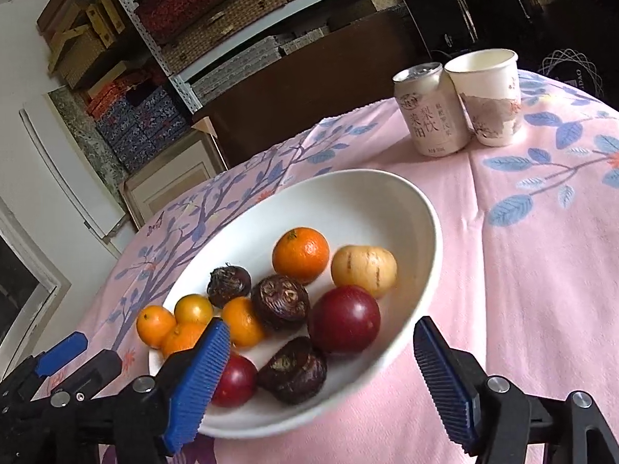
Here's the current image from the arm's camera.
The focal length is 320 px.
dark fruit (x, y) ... (281, 301)
